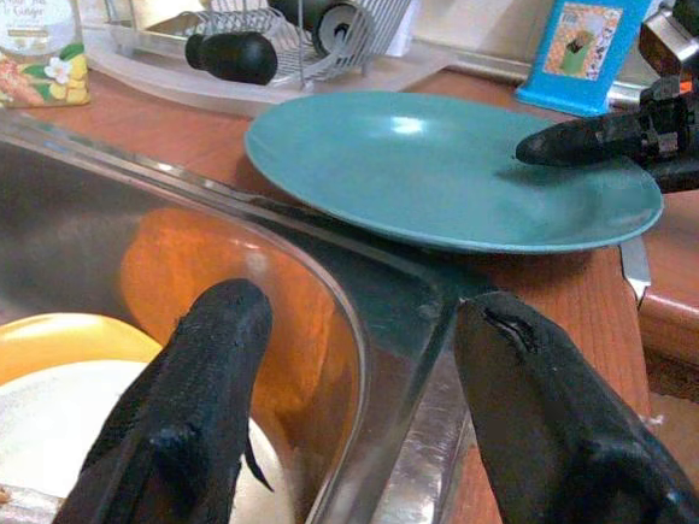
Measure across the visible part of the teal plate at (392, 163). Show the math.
Real size ~ 23.0 cm
Opposite edges: (247, 134), (659, 216)
Size in pixels = sqrt((659 - 247)**2 + (216 - 134)**2) = 420 px
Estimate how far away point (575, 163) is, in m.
0.30
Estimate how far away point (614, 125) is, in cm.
28.8
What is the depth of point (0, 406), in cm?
23.4
